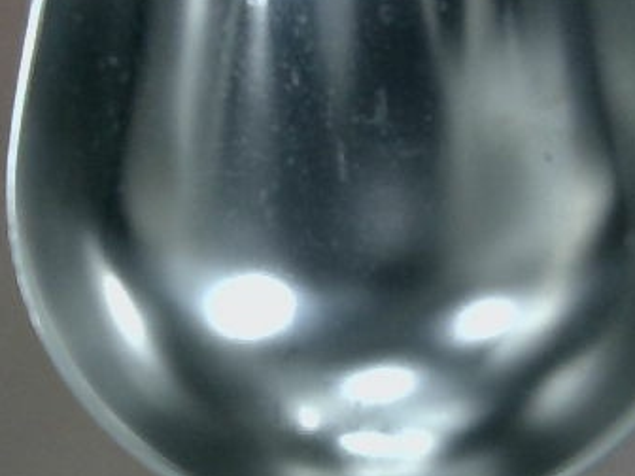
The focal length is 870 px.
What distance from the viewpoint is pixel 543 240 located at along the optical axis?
10.5 centimetres

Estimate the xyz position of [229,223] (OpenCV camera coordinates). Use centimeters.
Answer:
(-1.1, -0.2, 10.5)

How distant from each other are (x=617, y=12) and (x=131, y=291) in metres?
0.067

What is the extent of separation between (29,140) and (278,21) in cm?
3.5

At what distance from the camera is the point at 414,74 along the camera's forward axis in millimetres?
112

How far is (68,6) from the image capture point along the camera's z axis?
0.365ft

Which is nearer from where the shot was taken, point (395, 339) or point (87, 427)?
point (395, 339)

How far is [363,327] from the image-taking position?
10.5 centimetres

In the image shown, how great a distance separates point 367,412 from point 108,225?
3.8 centimetres

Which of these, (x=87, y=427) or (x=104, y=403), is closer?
(x=104, y=403)

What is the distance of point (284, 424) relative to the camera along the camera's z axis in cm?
10.0

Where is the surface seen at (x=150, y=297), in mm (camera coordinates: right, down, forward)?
(-20, 7, 103)

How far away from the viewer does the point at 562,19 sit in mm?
110

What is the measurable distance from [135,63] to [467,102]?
0.137ft

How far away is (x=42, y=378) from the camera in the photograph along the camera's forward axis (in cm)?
37.7

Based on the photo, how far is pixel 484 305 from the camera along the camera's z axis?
0.105 m

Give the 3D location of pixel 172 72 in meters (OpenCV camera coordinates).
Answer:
(-0.018, -0.021, 0.110)

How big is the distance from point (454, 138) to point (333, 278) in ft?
0.076

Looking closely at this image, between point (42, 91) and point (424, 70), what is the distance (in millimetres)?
48

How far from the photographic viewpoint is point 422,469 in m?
0.095

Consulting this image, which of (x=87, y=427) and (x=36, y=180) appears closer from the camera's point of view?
(x=36, y=180)
